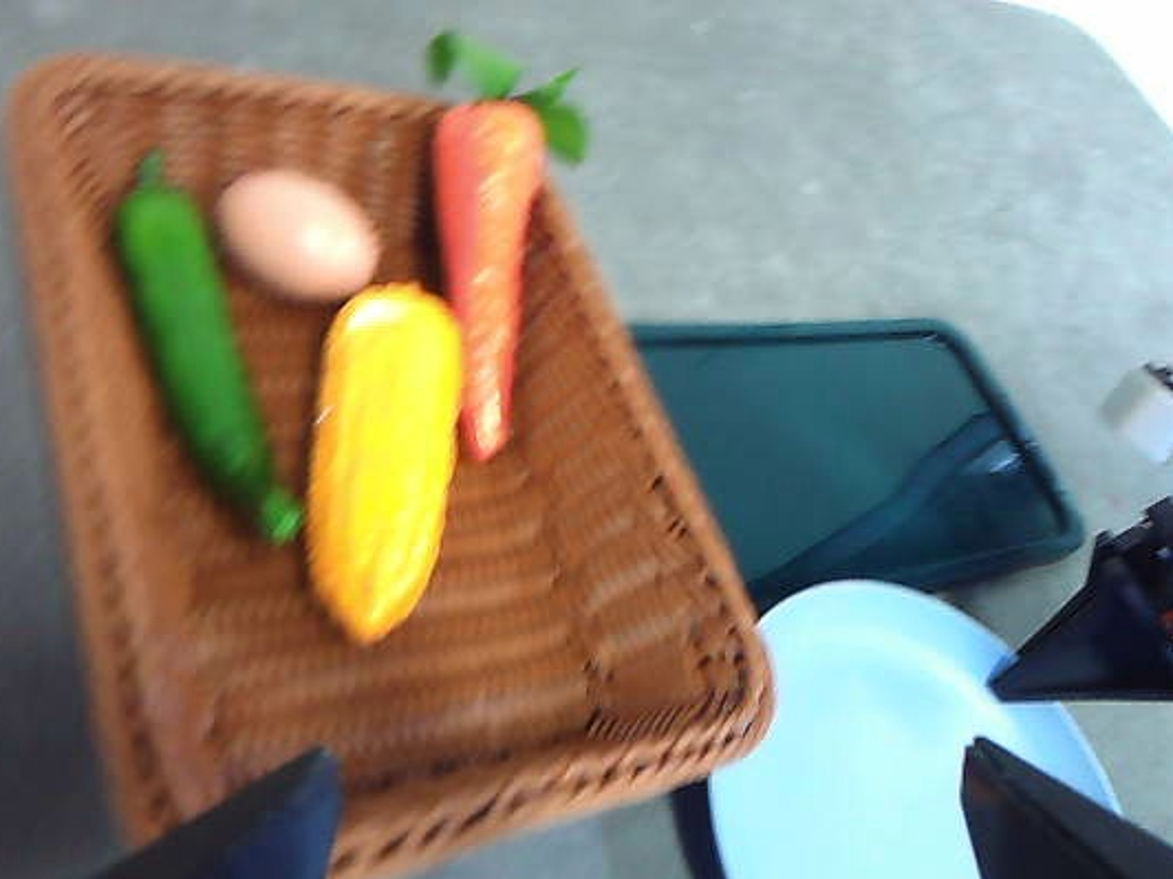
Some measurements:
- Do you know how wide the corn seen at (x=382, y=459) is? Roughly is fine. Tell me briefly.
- Roughly 5cm.
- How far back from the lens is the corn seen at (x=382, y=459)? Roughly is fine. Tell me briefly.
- It's about 33cm away.
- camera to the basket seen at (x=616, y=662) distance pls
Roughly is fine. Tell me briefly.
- About 37cm.
